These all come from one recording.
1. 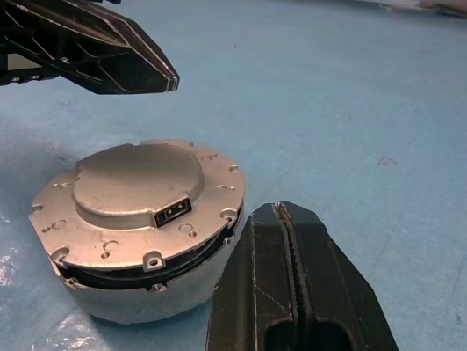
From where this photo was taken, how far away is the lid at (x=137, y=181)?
6 in.
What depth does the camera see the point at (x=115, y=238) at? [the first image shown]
5 in.
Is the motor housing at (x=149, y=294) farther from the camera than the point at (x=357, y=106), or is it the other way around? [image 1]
The point at (x=357, y=106).
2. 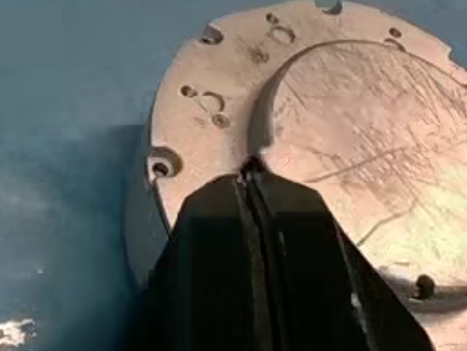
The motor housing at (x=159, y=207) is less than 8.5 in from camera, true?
Yes.
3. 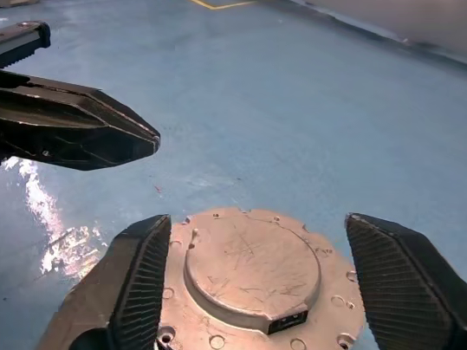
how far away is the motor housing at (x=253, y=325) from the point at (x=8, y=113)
4 in.
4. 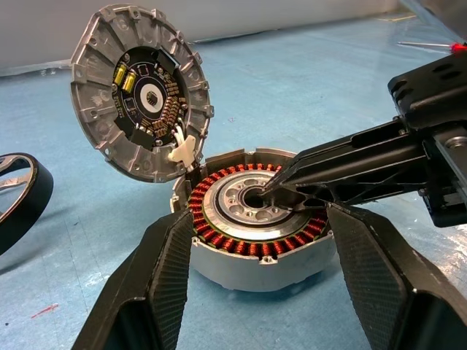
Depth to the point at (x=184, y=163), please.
6 in.
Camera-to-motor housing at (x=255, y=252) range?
5 in.
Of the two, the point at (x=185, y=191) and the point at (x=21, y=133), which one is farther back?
The point at (x=21, y=133).
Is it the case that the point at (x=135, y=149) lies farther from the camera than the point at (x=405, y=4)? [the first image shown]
No.
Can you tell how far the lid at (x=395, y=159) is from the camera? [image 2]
5 in.
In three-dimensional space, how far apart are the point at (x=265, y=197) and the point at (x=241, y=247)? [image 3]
4 in.
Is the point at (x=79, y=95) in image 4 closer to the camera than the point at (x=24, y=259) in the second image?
Yes.
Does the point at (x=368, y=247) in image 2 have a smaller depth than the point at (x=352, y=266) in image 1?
No.
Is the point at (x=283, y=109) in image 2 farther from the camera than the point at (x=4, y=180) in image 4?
No.
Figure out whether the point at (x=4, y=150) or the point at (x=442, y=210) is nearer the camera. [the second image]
The point at (x=442, y=210).
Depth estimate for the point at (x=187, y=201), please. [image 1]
5 in.
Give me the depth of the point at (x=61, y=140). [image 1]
10 in.
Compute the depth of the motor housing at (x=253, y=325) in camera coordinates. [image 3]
5 in.
